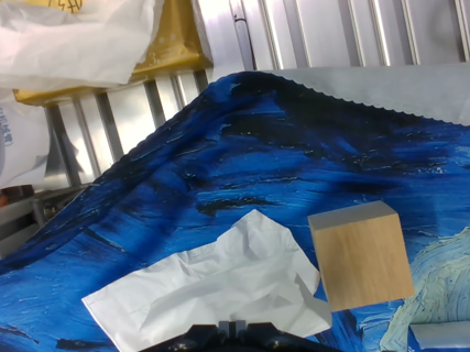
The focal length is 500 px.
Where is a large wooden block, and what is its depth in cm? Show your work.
Position in the image: (356, 231)
Endpoints: (319, 265), (404, 246)
Span in the image = √((404 - 319)² + (265 - 246)²) = 87 px
Real span ≈ 5.9 cm
Depth = focal length × real span / span in the image = 500 × 5.9 / 87 = 33.9 cm
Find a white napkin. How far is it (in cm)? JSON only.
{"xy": [243, 278], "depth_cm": 39.8}
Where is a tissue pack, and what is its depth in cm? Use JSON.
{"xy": [454, 348], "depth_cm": 36.9}
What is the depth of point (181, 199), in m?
0.397
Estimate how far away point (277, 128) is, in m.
0.387
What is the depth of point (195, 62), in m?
0.348
